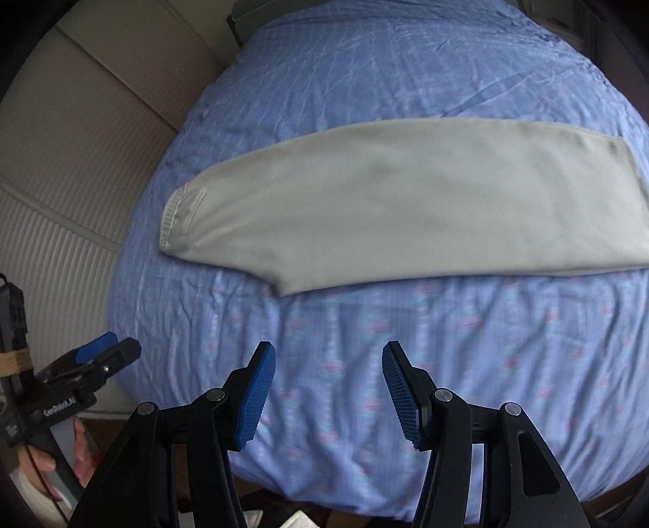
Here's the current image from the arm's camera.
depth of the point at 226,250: 35.7 cm
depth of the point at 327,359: 28.4 cm
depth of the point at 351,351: 27.6 cm
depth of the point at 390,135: 32.4 cm
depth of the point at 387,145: 32.0 cm
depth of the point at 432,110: 31.9 cm
